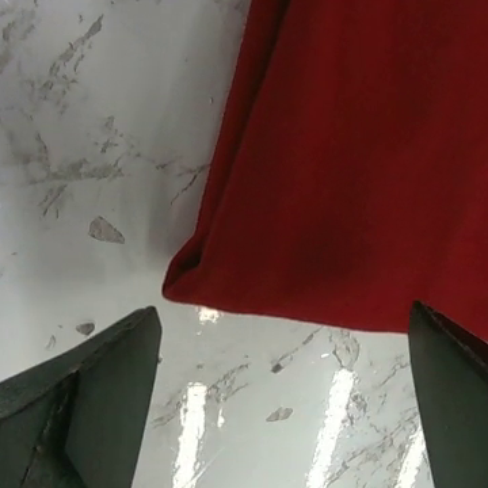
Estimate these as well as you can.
Q1. Suppose the right side of the image were blacked out. Would the part of the red cloth located at x=466, y=129 be hidden?
A1. yes

Q2. Suppose the red cloth located at x=466, y=129 gets flicked horizontally so it crosses the whole picture before leaving. Does it go left or right?
A2. left

Q3. Is the bare marble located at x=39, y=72 closer to the image's left edge than to its right edge?
A3. yes

